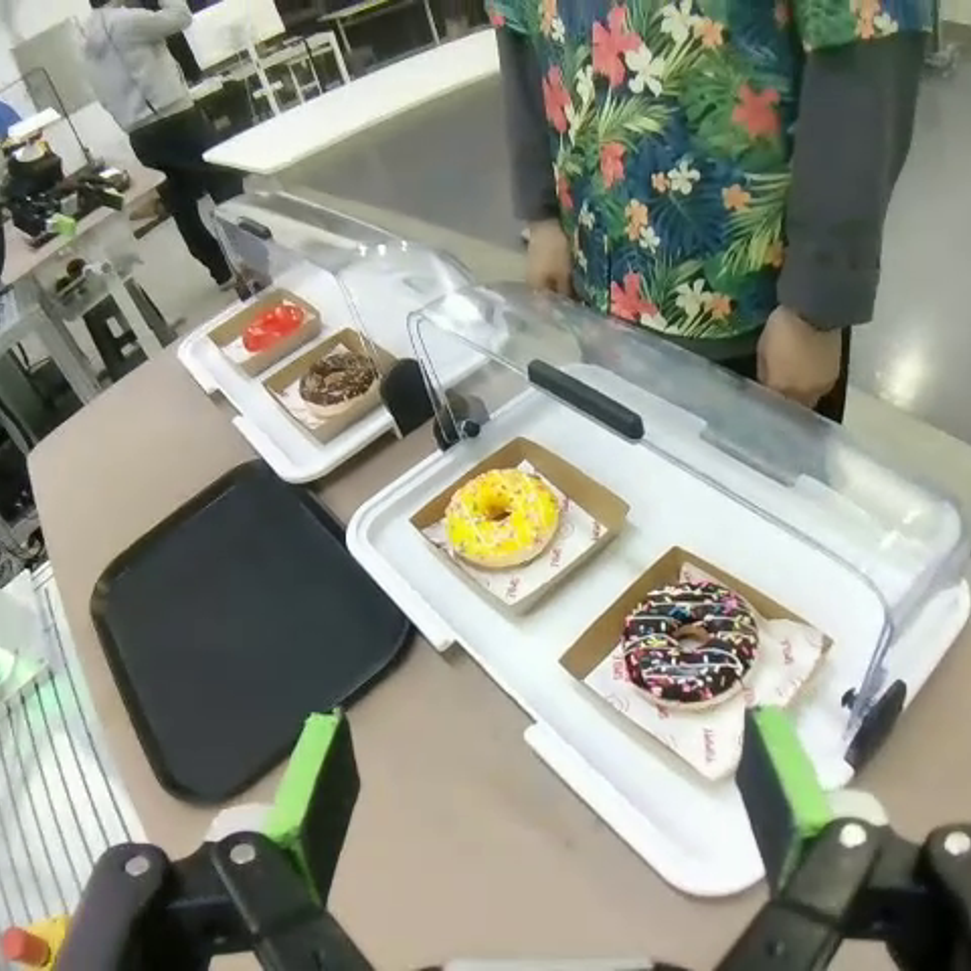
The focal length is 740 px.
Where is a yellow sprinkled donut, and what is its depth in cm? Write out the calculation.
Position in the image: (502, 520)
Opposite edges: (446, 518), (559, 518)
Size in pixels = 559 - 446 = 113 px
Real size ≈ 8.9 cm
Distance from the camera = focal length × real size / size in pixels = 740 × 8.9 / 113 = 58.3 cm
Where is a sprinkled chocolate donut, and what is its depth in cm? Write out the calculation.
Position in the image: (694, 672)
Opposite edges: (624, 645), (757, 645)
Size in pixels = 757 - 624 = 133 px
Real size ≈ 8.7 cm
Distance from the camera = focal length × real size / size in pixels = 740 × 8.7 / 133 = 48.4 cm
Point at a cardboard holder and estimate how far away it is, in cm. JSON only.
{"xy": [561, 480], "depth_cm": 59.8}
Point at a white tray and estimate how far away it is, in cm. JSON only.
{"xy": [682, 820], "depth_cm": 40.7}
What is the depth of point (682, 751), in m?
0.422
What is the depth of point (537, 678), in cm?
50.6
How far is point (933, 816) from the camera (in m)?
0.351
